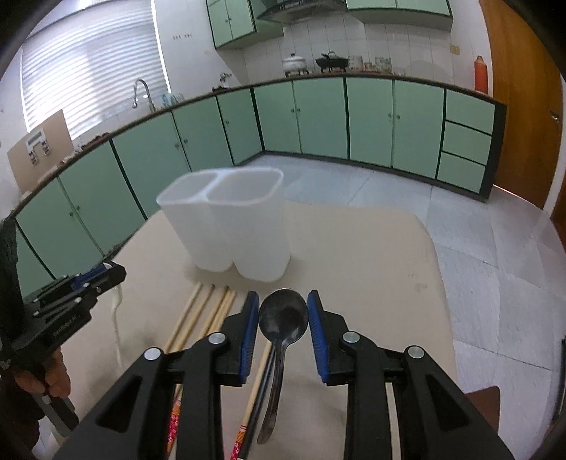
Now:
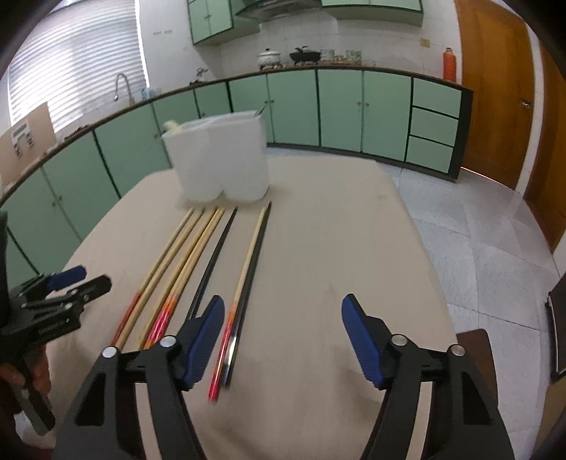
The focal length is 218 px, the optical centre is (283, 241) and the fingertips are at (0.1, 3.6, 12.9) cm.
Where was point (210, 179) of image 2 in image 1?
[219, 254]
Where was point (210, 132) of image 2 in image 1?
[213, 209]
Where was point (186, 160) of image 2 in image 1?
[189, 232]
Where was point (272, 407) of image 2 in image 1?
out of view
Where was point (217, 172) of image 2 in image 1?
[226, 249]
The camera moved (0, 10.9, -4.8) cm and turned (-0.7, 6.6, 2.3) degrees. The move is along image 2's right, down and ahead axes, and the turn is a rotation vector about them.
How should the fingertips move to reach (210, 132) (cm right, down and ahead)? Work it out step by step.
In image 1: (213, 209)
Lens distortion: too large to triangulate
Depth ≈ 24.0 cm
Right of the camera ≈ -9.2 cm
Down from the camera ≈ -13.8 cm
From the fingertips = (right, down, depth) - fingertips = (-9.2, -13.8, 24.0) - (0.1, 3.6, 12.9) = (-9.3, -17.4, 11.1) cm
Between the fingers? no
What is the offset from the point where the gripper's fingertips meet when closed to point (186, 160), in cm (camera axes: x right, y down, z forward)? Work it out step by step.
In image 1: (189, 232)
Lens distortion: too large to triangulate
Depth ≈ 27.9 cm
Right of the camera ≈ -14.2 cm
Down from the camera ≈ -11.7 cm
From the fingertips = (right, down, depth) - fingertips = (-14.2, -11.7, 27.9) - (0.1, 3.6, 12.9) = (-14.3, -15.3, 15.0) cm
Between the fingers? no
